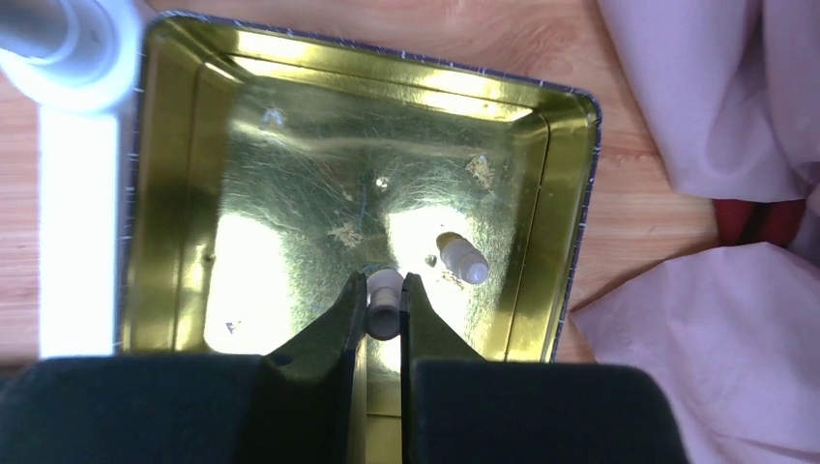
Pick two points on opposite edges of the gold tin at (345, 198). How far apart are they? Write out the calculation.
Real size ≈ 17.0 cm
Endpoints: (135, 180), (582, 220)
Size in pixels = √((582 - 135)² + (220 - 180)²) = 449 px
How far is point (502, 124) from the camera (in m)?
0.205
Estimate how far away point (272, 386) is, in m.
0.036
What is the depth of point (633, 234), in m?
0.223
